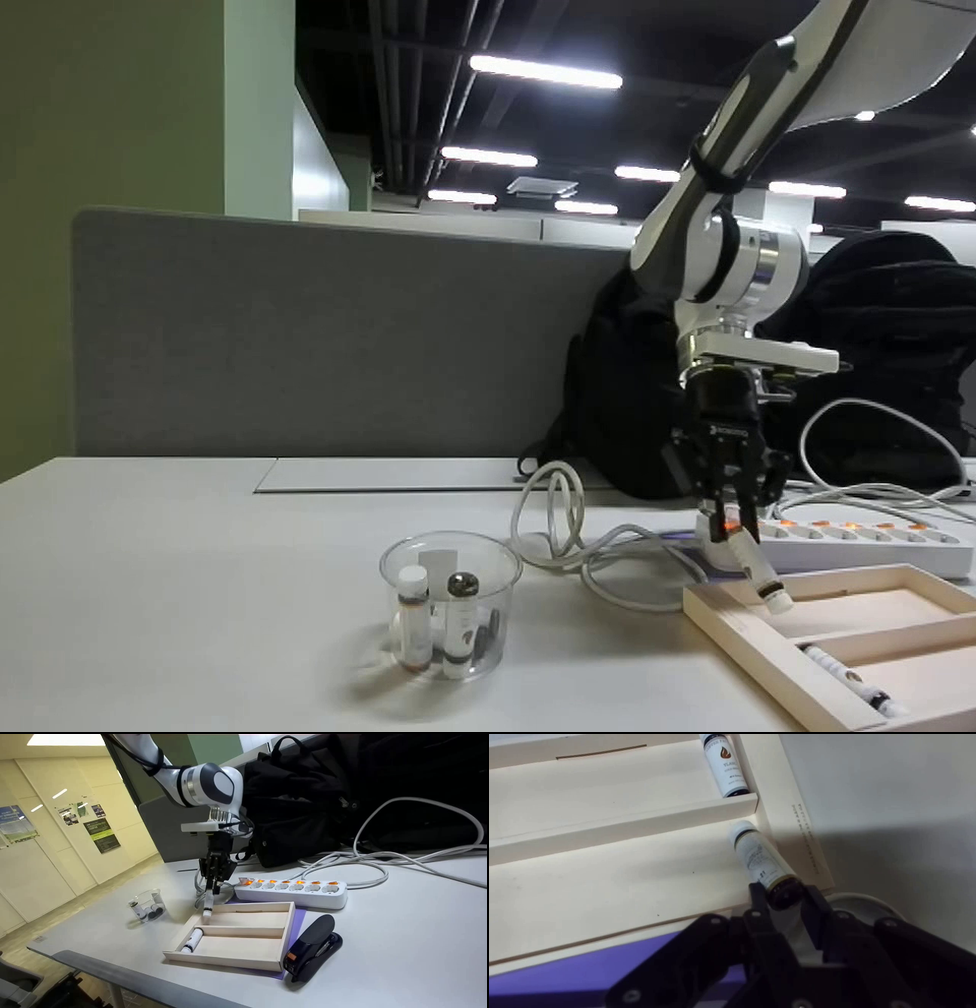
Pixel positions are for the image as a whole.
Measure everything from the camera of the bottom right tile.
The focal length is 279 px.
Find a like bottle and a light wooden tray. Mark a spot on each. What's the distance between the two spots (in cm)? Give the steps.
Like bottle: at (725, 766), depth ~ 24.1 cm
Light wooden tray: at (789, 784), depth ~ 23.9 cm
Gap in the image plane ~ 5.7 cm
Depth gap = 24.1 - 23.9 = 0.2 cm
Total distance = sqrt(gap in the image plane**2 + depth gap**2) = sqrt(5.7**2 + 0.2**2) = 5.7 cm
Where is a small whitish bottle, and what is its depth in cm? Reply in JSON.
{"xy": [763, 857], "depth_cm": 18.3}
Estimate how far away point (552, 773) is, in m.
0.24
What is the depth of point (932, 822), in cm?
27.9
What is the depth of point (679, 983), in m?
0.09
